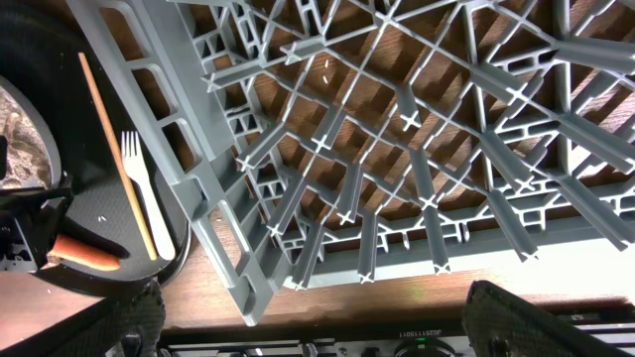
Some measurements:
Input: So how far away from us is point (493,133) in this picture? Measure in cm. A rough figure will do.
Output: 25 cm
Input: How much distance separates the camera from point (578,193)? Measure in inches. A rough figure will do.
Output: 9 in
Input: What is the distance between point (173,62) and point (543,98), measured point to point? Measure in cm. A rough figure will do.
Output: 28 cm
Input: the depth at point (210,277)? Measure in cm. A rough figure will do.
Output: 41 cm
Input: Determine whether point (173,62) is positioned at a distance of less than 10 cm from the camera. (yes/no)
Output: No
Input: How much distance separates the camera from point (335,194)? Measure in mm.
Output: 313 mm
